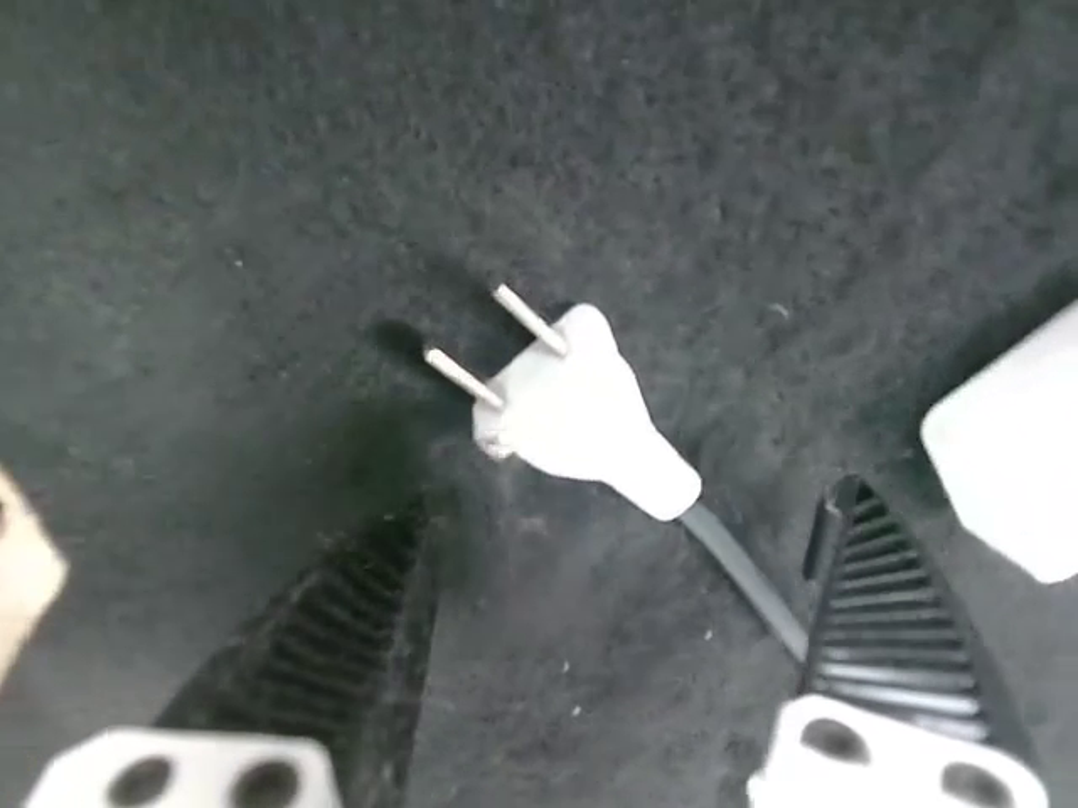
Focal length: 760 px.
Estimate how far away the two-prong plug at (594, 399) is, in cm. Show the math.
True span: about 2.3 cm
Opposite edges: (565, 477), (616, 343)
Span in pixels = sqrt((616 - 565)^2 + (477 - 343)^2) = 143 px
Distance from the camera = focal length * true span / span in pixels = 760 * 2.3 / 143 = 12.2 cm
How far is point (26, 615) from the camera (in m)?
0.118
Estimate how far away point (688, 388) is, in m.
0.123
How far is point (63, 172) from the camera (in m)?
0.092
